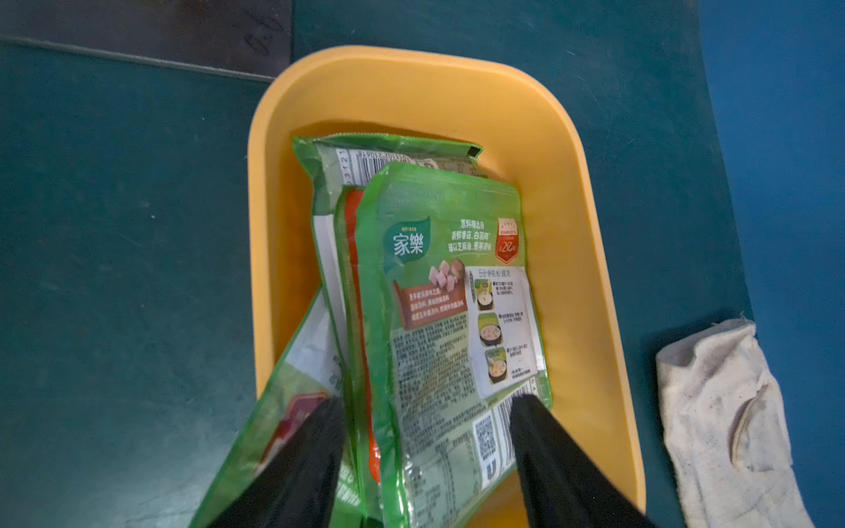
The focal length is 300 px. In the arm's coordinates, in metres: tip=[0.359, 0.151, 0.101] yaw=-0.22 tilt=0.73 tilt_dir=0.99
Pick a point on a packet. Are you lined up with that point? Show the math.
Packet: pixel (453, 343)
Where the gripper would land if it went straight down: (406, 397)
Gap right in the image: about 0.026 m
Gap up in the image: about 0.018 m
Image right, in the arm's axes = (cos(yaw), sin(yaw)) = (cos(-0.22), sin(-0.22)) = (0.976, -0.218)
Image up, in the arm's axes = (-sin(yaw), cos(yaw)) = (0.218, 0.976)
Move = gap right * image right + gap up * image up = 0.026 * (0.976, -0.218) + 0.018 * (0.218, 0.976) = (0.029, 0.012) m
New position = tip + move = (0.359, 0.151) + (0.029, 0.012) = (0.388, 0.163) m
Length of the move = sqrt(0.029^2 + 0.012^2) = 0.031 m
Lined up (within 0.02 m)? 0.031 >= 0.02, so no
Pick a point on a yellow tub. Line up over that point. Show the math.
Yellow tub: pixel (353, 89)
Where the gripper would land if it went straight down: (406, 397)
Gap right in the image: about -0.027 m
Gap up in the image: about 0.130 m
Image right, in the arm's axes = (cos(yaw), sin(yaw)) = (cos(-0.22), sin(-0.22)) = (0.976, -0.218)
Image up, in the arm's axes = (-sin(yaw), cos(yaw)) = (0.218, 0.976)
Move = gap right * image right + gap up * image up = -0.027 * (0.976, -0.218) + 0.130 * (0.218, 0.976) = (0.002, 0.133) m
New position = tip + move = (0.359, 0.151) + (0.002, 0.133) = (0.361, 0.284) m
Length of the move = sqrt(0.002^2 + 0.133^2) = 0.133 m
Already lined up (within 0.02 m)? 0.133 >= 0.02, so no
